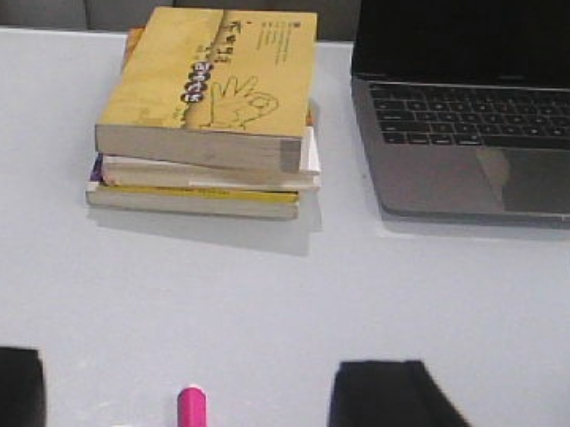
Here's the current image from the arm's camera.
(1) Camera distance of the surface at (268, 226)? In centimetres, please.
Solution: Roughly 55.7 centimetres from the viewpoint.
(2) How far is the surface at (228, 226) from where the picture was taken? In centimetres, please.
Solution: Depth: 55.2 centimetres.
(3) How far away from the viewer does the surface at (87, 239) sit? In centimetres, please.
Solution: Roughly 52.5 centimetres from the viewpoint.
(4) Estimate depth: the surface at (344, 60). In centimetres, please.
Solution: 78.0 centimetres or so.
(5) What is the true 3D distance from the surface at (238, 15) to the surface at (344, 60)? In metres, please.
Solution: ~0.137 metres
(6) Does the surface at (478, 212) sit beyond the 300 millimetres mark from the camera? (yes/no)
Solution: yes
